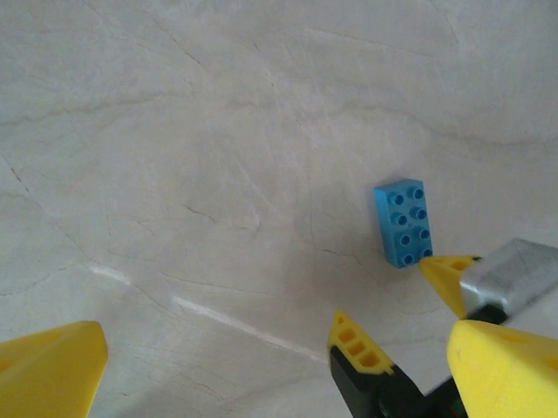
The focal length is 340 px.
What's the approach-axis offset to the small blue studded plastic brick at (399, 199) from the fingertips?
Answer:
About 165 mm.
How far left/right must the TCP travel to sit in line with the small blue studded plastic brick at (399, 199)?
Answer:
Right: 94 mm.
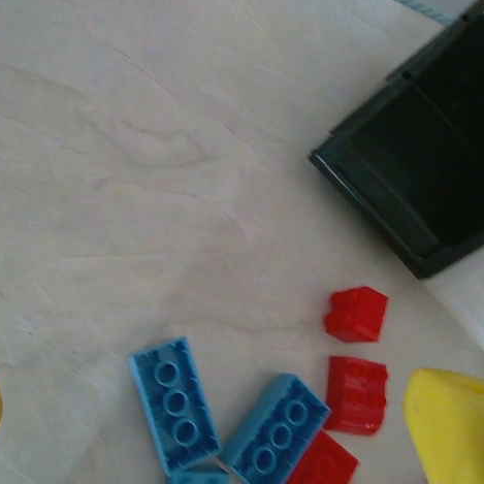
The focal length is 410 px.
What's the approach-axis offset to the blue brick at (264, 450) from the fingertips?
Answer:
About 83 mm.
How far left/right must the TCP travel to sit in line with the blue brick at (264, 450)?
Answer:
Right: 37 mm.
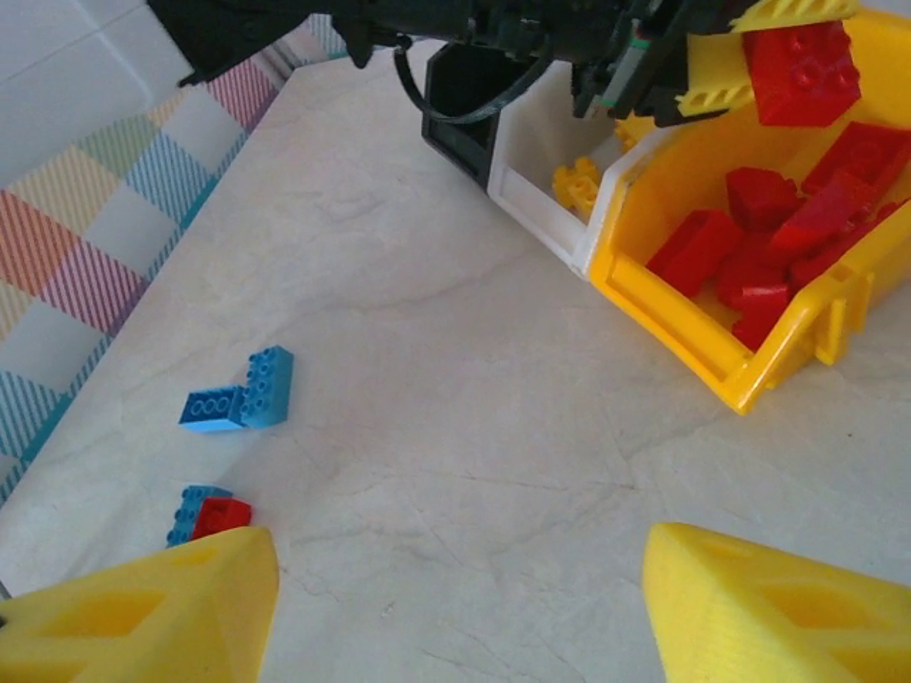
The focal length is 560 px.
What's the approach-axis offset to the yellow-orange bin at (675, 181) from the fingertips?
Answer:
About 245 mm.
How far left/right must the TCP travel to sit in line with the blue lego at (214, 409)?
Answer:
Left: 200 mm.
